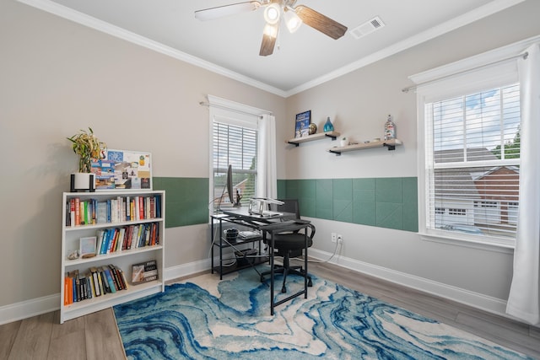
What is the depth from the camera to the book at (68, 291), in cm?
198.9
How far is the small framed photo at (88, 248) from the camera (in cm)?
215.4
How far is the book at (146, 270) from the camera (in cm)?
248.4
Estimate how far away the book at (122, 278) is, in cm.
228.1
